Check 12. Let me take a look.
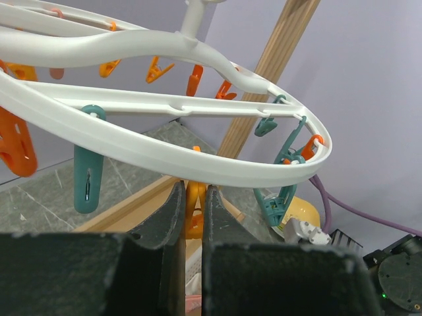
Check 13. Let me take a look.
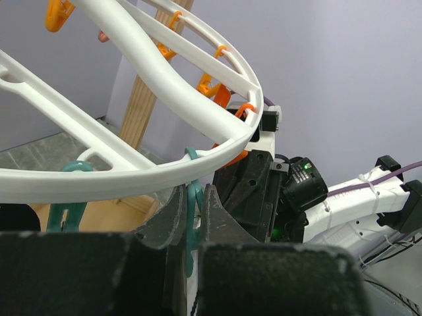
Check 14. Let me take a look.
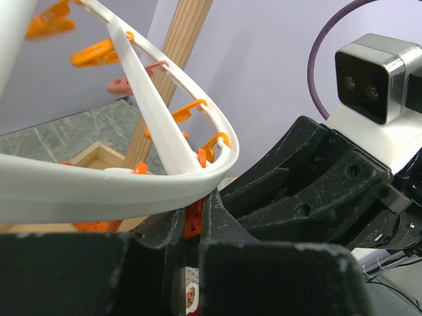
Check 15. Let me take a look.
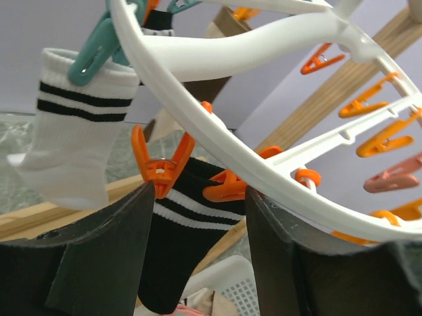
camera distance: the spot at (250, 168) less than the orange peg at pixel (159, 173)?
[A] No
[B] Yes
[B]
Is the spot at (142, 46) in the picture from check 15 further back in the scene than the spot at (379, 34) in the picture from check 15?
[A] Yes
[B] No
[B]
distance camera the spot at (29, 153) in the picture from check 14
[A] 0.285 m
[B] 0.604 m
[B]
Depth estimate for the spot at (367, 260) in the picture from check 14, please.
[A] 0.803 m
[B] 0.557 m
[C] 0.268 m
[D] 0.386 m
[A]
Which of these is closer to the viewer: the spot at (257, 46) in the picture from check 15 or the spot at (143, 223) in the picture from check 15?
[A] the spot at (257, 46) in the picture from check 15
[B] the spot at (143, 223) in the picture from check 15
[B]
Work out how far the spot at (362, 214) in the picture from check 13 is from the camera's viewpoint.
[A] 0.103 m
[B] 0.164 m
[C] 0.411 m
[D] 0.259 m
[C]
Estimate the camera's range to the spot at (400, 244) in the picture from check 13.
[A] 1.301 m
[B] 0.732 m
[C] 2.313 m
[B]
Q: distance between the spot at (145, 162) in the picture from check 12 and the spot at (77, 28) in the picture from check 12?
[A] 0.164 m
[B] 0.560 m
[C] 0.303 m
[A]
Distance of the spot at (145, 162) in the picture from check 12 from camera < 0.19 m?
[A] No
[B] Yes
[B]
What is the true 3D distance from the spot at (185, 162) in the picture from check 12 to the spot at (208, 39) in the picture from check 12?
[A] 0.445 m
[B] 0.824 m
[B]
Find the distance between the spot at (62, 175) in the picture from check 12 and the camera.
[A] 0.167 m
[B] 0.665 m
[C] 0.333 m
[B]
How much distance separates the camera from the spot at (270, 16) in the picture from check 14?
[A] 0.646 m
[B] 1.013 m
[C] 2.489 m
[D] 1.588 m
[A]
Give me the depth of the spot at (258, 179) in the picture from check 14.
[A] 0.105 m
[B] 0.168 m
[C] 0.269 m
[B]
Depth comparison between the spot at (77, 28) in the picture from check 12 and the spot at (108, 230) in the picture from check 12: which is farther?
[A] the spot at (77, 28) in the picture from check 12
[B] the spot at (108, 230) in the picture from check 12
[B]
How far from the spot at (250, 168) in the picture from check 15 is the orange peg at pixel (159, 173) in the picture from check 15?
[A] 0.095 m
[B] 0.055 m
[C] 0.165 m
[B]
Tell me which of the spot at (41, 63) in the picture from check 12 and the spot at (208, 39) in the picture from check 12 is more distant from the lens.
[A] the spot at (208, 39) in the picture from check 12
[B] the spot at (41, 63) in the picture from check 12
[A]
